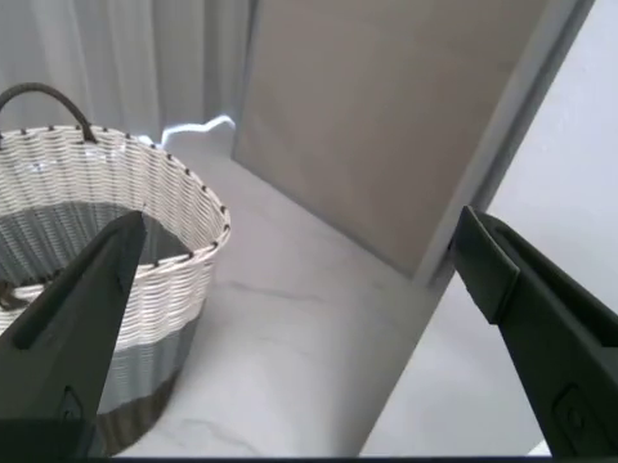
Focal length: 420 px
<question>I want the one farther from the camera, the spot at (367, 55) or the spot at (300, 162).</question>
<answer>The spot at (300, 162)</answer>
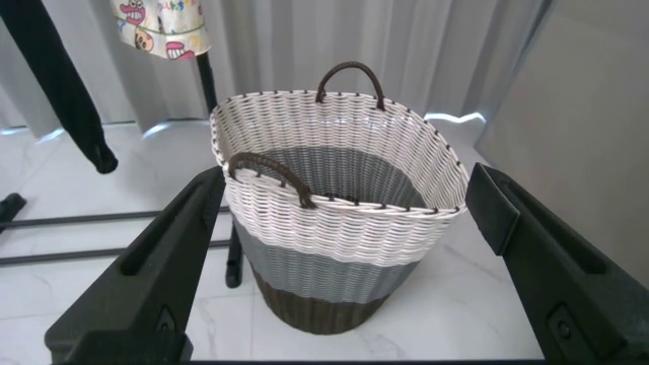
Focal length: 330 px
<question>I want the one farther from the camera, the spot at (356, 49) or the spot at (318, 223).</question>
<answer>The spot at (356, 49)</answer>
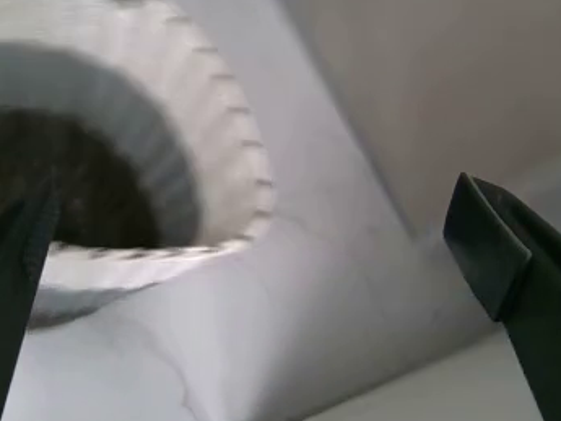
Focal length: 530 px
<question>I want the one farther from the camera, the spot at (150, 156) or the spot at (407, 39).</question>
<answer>The spot at (407, 39)</answer>
